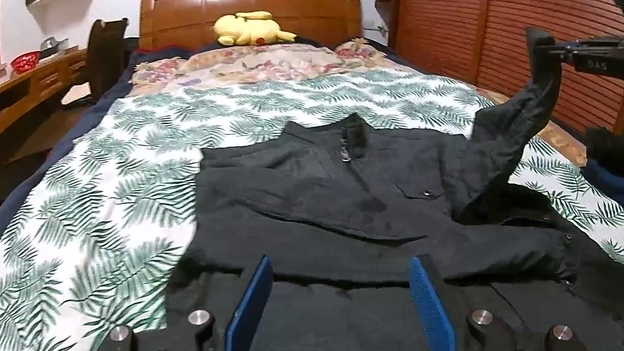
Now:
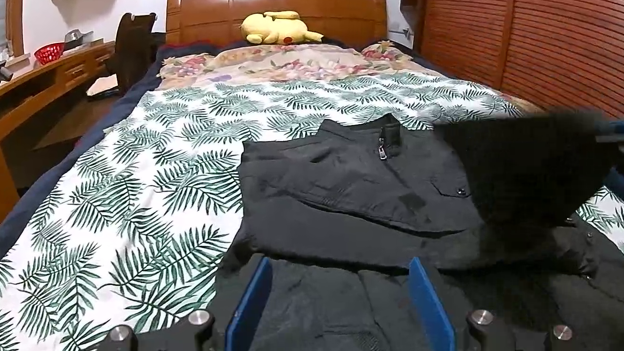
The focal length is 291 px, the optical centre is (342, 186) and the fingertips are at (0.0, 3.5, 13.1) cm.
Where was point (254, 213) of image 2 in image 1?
[203, 226]
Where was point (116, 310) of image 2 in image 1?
[76, 326]
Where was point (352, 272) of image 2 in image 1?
[301, 287]
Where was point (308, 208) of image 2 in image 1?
[261, 218]
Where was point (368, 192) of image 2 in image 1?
[323, 198]
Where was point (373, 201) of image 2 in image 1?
[329, 208]
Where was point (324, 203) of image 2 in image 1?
[276, 212]
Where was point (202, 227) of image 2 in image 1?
[155, 240]
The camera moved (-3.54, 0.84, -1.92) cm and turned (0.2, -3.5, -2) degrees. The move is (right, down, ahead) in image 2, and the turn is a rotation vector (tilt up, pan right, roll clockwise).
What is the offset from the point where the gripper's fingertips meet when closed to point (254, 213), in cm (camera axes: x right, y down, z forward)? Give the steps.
Same point in image 1: (203, 226)
Lens distortion: too large to triangulate
Estimated depth ≈ 32.4 cm
Right of the camera ≈ -10.1 cm
Down from the camera ≈ 3.2 cm
Offset = (right, down, depth) - fingertips = (-10.1, 3.2, 32.4) - (0.0, 3.5, 13.1) = (-10.1, -0.3, 19.3) cm
Is that point where the fingertips would close? no
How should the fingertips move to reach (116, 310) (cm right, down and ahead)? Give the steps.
Same point in image 1: (76, 326)
Lens distortion: too large to triangulate
Estimated depth ≈ 20.6 cm
Right of the camera ≈ -22.7 cm
Down from the camera ≈ 12.6 cm
Offset = (right, down, depth) - fingertips = (-22.7, 12.6, 20.6) - (0.0, 3.5, 13.1) = (-22.7, 9.1, 7.5) cm
Is that point where the fingertips would close? no
